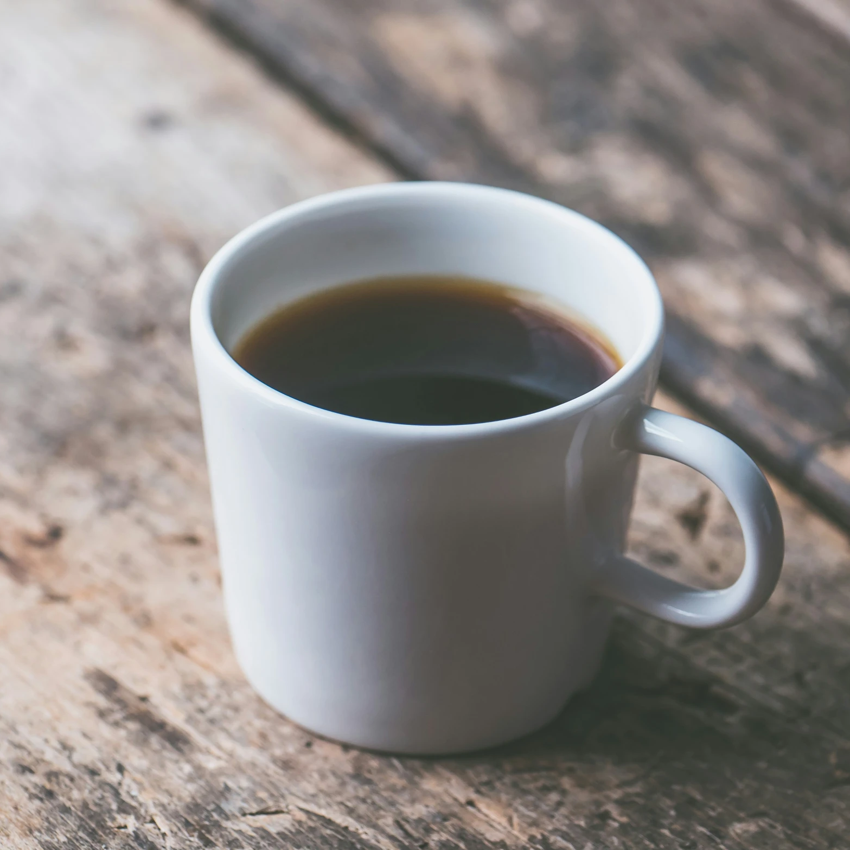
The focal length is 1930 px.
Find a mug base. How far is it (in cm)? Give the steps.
Location: (421, 739)
Opposite edges: (262, 701), (586, 686)
Size in pixels = √((586 − 262)² + (701 − 686)²) = 324 px
True size ≈ 6.3 cm
Depth = focal length × true size / size in pixels = 1930 × 6.3 / 324 = 37.5 cm
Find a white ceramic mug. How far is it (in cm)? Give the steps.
Location: (446, 509)
Opposite edges: (380, 187), (502, 738)
Size in pixels = √((502 − 380)² + (738 − 187)²) = 564 px
True size ≈ 10.4 cm
Depth = focal length × true size / size in pixels = 1930 × 10.4 / 564 = 35.6 cm
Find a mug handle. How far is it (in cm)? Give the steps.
Location: (747, 510)
Opposite edges: (703, 426), (703, 627)
Size in pixels = 627 − 426 = 201 px
True size ≈ 3.6 cm
Depth = focal length × true size / size in pixels = 1930 × 3.6 / 201 = 34.6 cm
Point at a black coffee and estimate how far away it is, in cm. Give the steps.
Location: (425, 352)
Opposite edges: (237, 348), (615, 356)
Size in pixels = √((615 − 237)² + (356 − 348)²) = 378 px
True size ≈ 7.6 cm
Depth = focal length × true size / size in pixels = 1930 × 7.6 / 378 = 38.8 cm
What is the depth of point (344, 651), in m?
0.364
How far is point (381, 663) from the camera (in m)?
0.362
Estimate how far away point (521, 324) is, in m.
0.389
